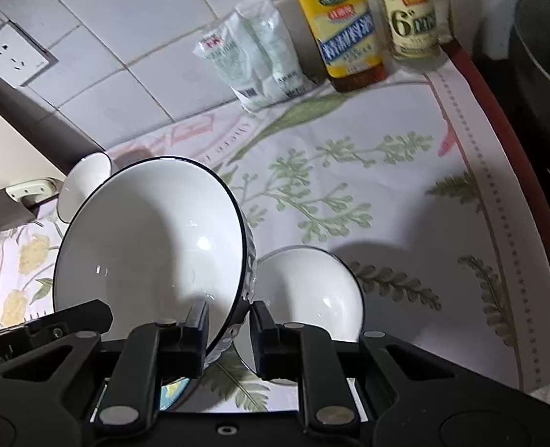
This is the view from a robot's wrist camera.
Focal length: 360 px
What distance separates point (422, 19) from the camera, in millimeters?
350 mm
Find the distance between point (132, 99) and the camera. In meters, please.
0.505 m
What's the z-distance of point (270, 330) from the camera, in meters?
0.106 m
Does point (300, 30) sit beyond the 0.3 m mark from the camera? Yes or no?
yes
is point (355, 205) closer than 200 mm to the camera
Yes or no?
no
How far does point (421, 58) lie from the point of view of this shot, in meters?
0.403 m
